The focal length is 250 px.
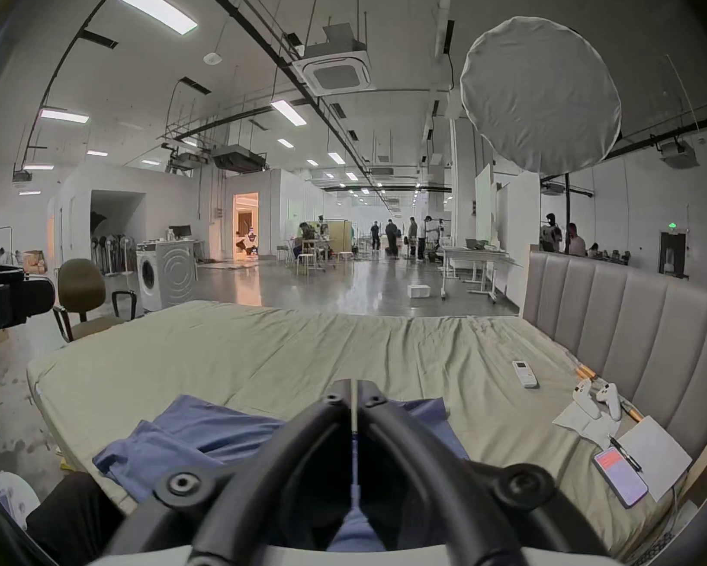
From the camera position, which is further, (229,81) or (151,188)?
(151,188)

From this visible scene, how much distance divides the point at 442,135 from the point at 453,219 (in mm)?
2977

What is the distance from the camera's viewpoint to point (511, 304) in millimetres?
2973

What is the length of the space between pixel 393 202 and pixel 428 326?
7.351 metres

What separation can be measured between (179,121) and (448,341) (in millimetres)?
9484

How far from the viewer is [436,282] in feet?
15.395

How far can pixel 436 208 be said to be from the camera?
746.8cm

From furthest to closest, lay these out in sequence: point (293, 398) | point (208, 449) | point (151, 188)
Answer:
point (151, 188), point (293, 398), point (208, 449)

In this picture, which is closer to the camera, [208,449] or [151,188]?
[208,449]

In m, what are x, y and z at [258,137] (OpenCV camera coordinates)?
(-3.188, -4.801, 6.856)

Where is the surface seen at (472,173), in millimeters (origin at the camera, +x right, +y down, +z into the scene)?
(3012, -2743, 5341)

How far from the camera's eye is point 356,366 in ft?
2.391

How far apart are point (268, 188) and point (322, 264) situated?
312.8cm

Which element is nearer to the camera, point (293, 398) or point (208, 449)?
point (208, 449)

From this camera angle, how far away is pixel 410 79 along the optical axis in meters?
4.834

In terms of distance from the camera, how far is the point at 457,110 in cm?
376.1

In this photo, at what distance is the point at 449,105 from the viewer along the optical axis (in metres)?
3.653

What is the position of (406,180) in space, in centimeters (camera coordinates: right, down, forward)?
(182.5, -352.7, 786.1)

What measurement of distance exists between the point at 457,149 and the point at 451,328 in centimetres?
604.0

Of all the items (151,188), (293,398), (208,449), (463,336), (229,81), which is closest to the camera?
(208,449)

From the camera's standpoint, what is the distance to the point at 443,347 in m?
0.842

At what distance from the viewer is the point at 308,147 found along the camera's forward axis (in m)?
7.631

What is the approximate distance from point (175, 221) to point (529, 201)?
8.758 metres
